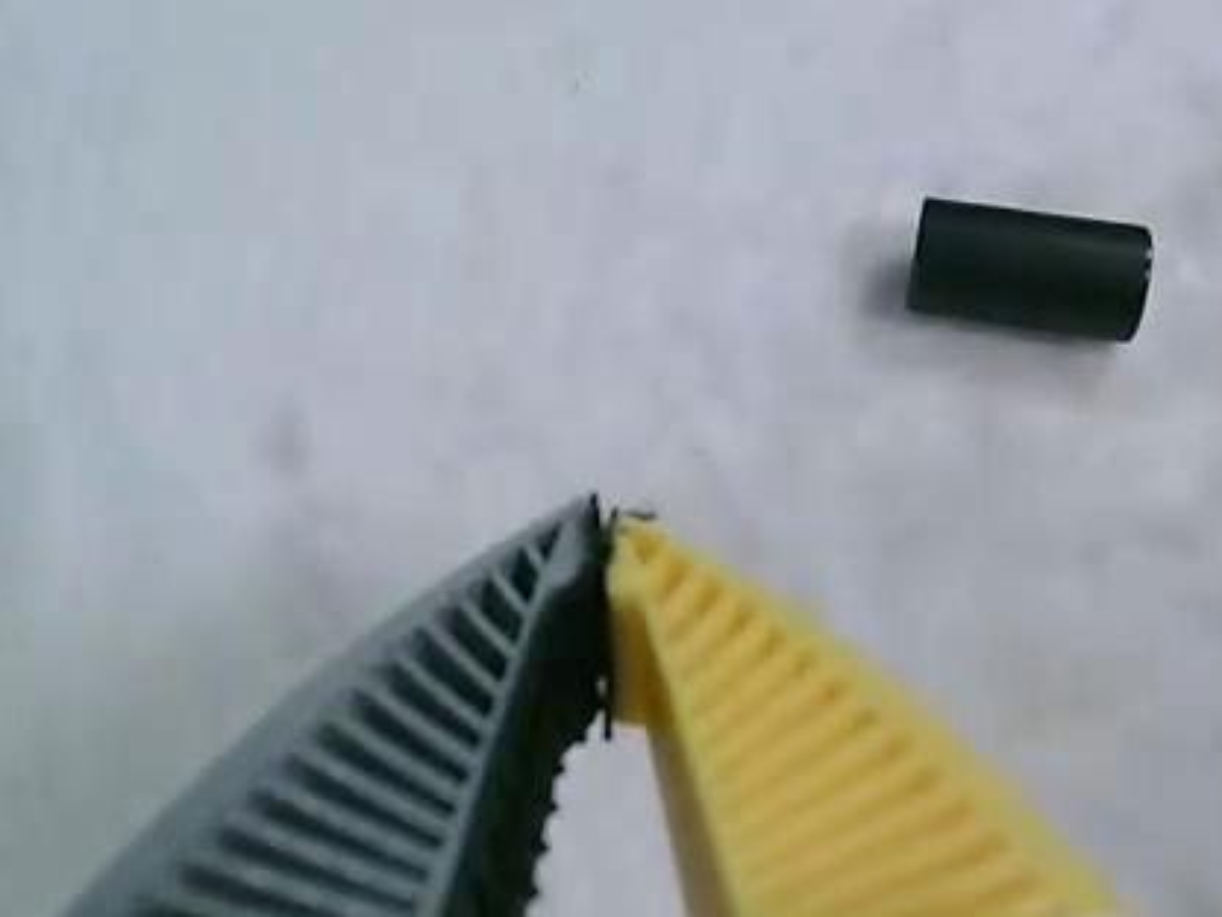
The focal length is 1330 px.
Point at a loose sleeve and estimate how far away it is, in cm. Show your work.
Location: (1029, 268)
Edge pixels: (914, 255), (1147, 287)
Apparent span = sqrt((1147 - 914)^2 + (287 - 255)^2) = 235 px
Physical span: about 3.2 cm
Distance = focal length * physical span / apparent span = 1330 * 3.2 / 235 = 18.1 cm
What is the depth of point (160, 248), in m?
0.204
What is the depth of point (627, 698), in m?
0.118
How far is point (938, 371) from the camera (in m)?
0.191
